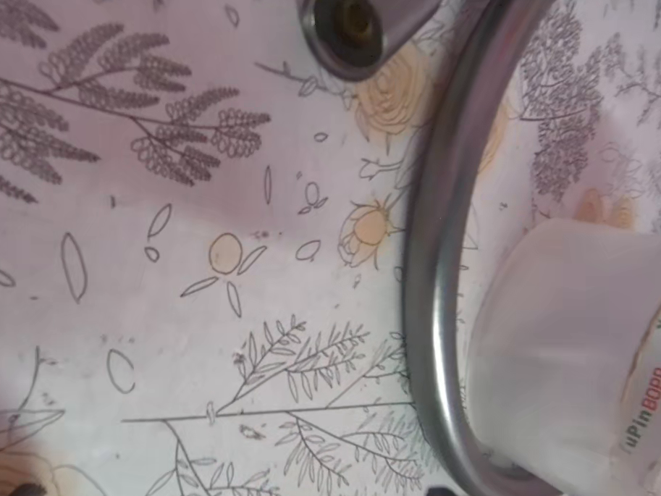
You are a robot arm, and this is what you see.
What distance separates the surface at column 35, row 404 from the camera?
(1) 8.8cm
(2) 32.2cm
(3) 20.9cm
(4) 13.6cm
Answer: (1)
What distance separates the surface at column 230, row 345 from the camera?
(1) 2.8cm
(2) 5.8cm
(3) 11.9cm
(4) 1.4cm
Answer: (3)
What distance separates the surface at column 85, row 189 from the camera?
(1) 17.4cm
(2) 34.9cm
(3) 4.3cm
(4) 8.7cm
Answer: (4)
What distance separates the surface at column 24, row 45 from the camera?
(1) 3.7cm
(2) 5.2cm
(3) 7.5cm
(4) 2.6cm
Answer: (3)
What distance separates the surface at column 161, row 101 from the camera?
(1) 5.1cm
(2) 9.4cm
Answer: (2)
